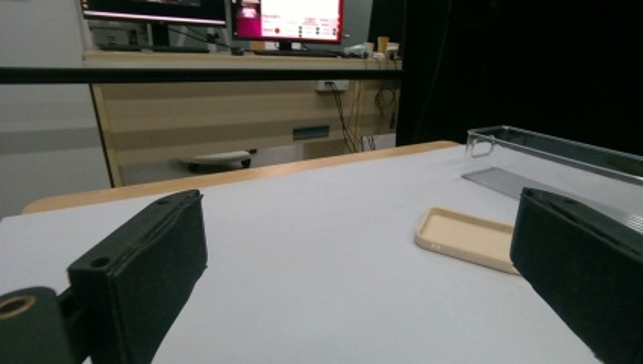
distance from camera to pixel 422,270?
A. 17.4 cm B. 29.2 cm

B

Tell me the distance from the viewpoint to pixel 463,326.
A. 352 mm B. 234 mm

B

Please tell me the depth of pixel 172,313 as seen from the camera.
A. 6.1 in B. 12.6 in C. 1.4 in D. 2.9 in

D

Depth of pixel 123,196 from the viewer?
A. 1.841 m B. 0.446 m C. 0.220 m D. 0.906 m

B

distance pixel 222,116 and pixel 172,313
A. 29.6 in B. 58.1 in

B

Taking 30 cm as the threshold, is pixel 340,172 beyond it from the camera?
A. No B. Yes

B

